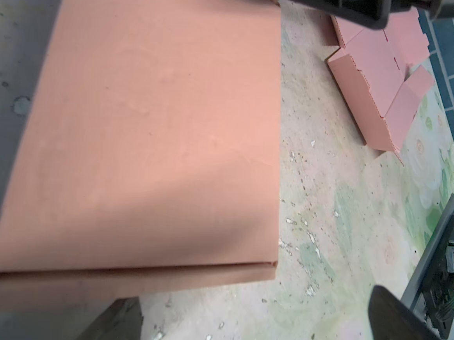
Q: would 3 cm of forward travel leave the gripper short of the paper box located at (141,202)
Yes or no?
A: No.
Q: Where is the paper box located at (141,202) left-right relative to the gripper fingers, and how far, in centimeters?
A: Just about 3.8 cm left.
